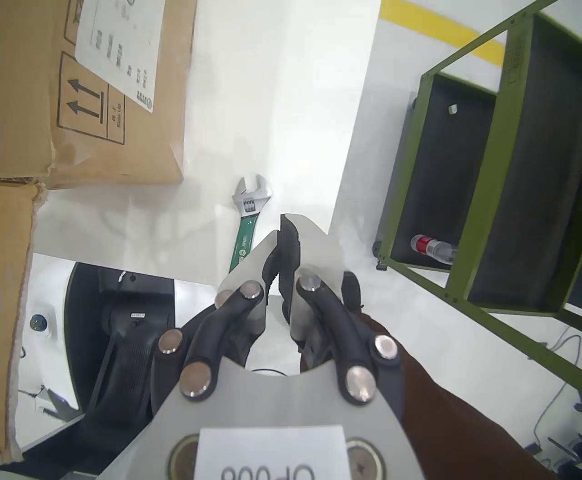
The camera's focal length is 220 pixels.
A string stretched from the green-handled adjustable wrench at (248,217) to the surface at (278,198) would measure 4.2 cm.
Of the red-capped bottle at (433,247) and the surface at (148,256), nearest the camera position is the surface at (148,256).
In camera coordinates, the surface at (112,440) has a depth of 50.1 cm.
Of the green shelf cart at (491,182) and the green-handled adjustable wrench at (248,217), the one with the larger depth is the green shelf cart.
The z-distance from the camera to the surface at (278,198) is 25.3 cm.
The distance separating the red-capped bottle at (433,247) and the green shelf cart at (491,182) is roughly 32.7 cm.
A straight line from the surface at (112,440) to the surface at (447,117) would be 138.2 cm long.
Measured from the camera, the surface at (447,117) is 71.2 cm away.
